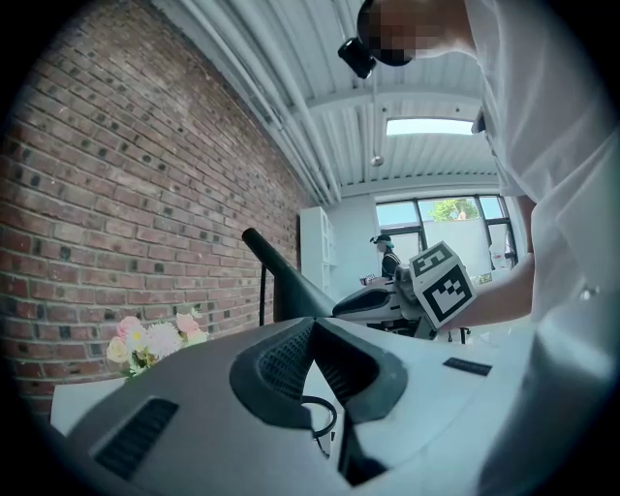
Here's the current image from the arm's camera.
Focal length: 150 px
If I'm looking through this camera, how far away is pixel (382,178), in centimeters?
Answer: 277.3 centimeters.
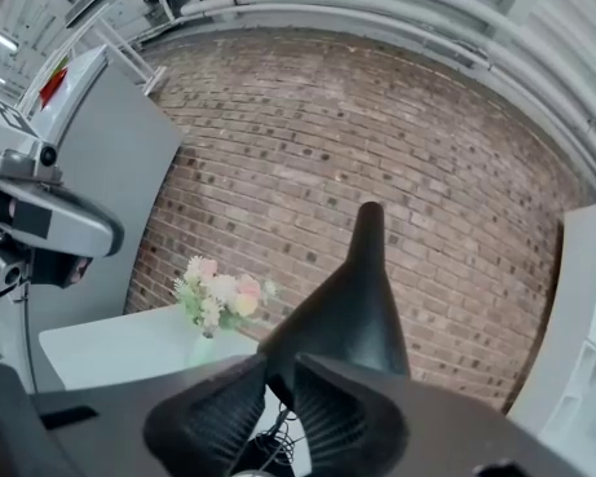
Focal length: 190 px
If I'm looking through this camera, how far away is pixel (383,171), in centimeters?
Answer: 78.8 centimeters.
